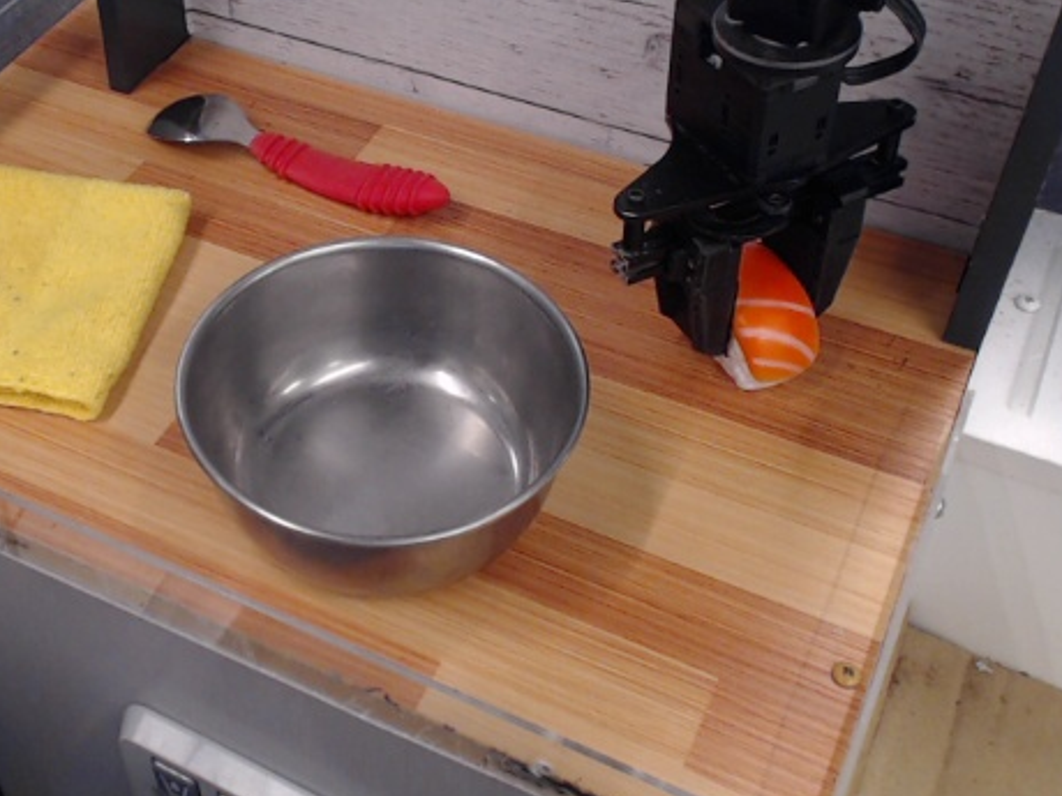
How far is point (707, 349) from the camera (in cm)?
44.7
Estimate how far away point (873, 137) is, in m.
0.424
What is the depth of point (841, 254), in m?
0.444
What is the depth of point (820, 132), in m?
0.408
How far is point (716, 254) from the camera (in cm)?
41.7
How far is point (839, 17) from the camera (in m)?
0.379
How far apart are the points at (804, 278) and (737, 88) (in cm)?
8.8
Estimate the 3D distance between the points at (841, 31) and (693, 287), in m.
0.086
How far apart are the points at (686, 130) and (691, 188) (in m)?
0.029
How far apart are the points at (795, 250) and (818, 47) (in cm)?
9.8
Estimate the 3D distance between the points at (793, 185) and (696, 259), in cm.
3.5
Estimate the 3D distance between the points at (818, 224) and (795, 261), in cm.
2.2
